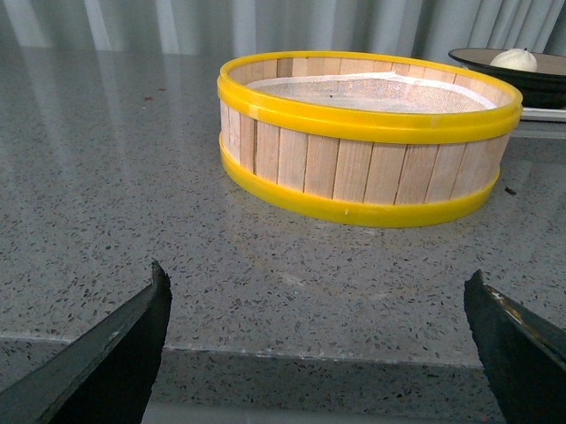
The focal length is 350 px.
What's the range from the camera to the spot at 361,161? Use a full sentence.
Seen from the camera, the spot at 361,161 lies at a depth of 0.193 m.
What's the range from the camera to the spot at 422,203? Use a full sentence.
Seen from the camera, the spot at 422,203 lies at a depth of 0.208 m.
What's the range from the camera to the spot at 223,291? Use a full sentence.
Seen from the camera, the spot at 223,291 lies at a depth of 0.163 m.
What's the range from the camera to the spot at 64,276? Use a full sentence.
Seen from the camera, the spot at 64,276 lies at a depth of 0.167 m.
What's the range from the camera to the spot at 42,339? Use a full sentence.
Seen from the camera, the spot at 42,339 lies at a depth of 0.138 m.
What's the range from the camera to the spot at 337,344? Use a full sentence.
Seen from the camera, the spot at 337,344 lies at a depth of 0.142 m.
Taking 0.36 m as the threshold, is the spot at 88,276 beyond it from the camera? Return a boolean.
False
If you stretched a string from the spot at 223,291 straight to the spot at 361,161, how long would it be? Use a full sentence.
Going straight from the spot at 223,291 to the spot at 361,161 covers 0.101 m.
